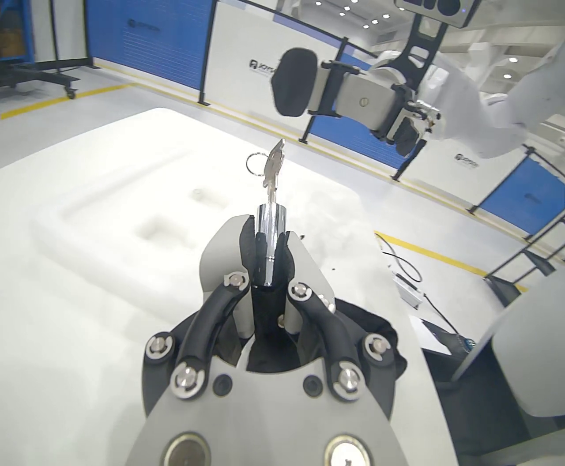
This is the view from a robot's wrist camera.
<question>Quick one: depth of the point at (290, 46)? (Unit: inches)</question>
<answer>89.1 inches</answer>
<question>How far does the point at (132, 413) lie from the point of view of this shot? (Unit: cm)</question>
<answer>13.7 centimeters</answer>
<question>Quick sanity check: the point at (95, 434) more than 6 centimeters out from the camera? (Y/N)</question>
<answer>Y</answer>
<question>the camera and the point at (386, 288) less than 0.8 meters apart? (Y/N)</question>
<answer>Y</answer>
